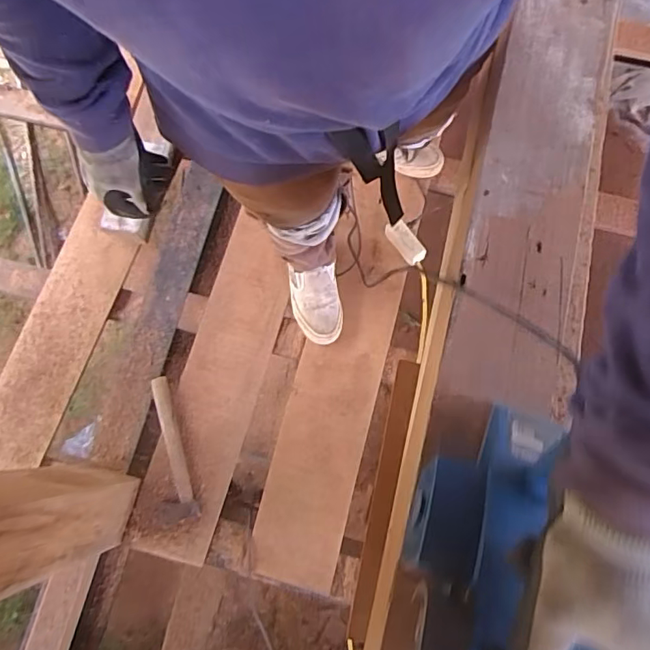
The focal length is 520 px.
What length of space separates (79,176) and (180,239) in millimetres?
1496

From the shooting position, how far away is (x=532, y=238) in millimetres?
490

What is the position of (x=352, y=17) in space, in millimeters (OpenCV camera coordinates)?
(13, -145, 245)

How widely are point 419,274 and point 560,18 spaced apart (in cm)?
72.1

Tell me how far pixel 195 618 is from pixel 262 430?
0.790m

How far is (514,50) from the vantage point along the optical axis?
540 mm

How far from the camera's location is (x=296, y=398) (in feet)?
3.934

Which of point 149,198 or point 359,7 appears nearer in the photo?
point 359,7

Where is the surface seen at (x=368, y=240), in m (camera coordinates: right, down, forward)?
(0.106, -0.204, 1.256)

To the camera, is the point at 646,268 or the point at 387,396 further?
the point at 387,396

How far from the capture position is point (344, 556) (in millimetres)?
1140

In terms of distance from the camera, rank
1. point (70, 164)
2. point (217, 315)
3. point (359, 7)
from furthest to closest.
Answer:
point (70, 164), point (217, 315), point (359, 7)

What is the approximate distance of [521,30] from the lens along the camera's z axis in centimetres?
54.4

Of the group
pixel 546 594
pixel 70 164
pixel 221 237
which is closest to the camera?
pixel 546 594

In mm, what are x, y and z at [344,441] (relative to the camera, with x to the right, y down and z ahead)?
(45, 266, 1184)

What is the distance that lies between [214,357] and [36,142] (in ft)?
6.324

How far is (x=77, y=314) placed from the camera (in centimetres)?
139.0

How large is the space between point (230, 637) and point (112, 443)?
125.2 centimetres

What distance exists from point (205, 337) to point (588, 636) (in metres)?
1.083

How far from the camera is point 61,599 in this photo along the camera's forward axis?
1100 mm

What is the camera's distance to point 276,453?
1.165m

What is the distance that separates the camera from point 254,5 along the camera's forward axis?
0.232 m

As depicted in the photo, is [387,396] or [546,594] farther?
[387,396]
